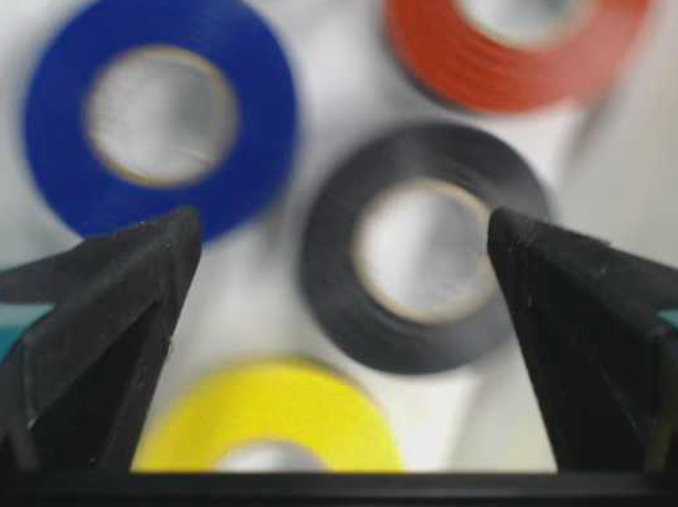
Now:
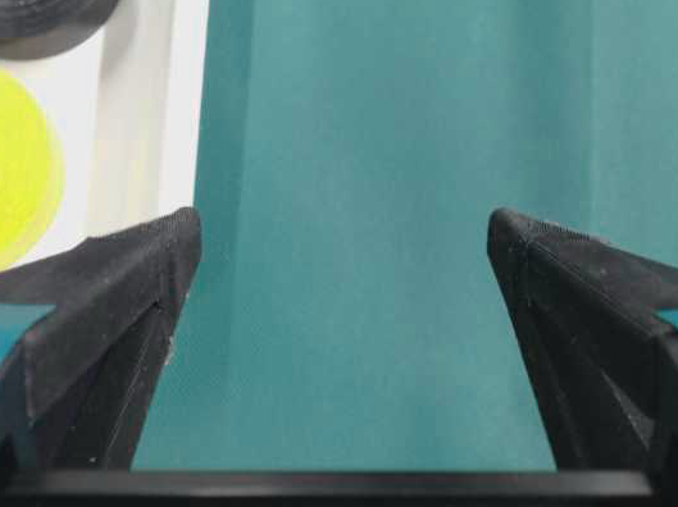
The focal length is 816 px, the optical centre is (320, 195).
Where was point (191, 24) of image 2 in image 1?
hidden
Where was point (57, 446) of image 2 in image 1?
on the gripper
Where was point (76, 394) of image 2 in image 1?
on the gripper
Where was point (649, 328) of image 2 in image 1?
on the gripper
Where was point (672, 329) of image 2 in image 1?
on the gripper
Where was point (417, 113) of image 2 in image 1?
out of view
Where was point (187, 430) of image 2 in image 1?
out of view
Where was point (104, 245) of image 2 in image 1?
on the gripper
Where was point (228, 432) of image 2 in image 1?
out of view
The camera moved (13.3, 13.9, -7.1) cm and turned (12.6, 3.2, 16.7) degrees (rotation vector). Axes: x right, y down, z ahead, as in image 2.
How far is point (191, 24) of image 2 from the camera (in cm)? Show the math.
Same point in image 1: hidden, so can't triangulate
Estimated depth ≈ 25.2 cm
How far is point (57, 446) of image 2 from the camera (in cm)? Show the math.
Same point in image 1: it moves with the camera, so can't triangulate
Estimated depth ≈ 12.3 cm
